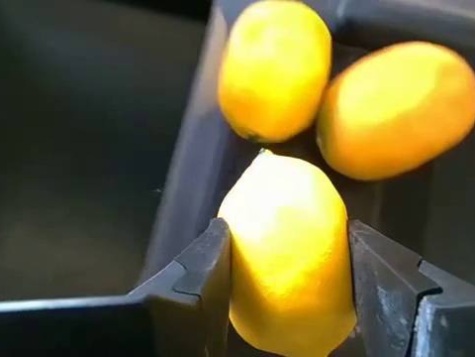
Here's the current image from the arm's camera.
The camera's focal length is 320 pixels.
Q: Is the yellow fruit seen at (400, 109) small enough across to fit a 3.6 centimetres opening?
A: No
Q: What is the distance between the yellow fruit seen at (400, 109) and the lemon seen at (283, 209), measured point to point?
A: My estimate is 71 millimetres.
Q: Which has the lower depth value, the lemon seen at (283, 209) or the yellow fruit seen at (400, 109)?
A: The lemon is the nearer one.
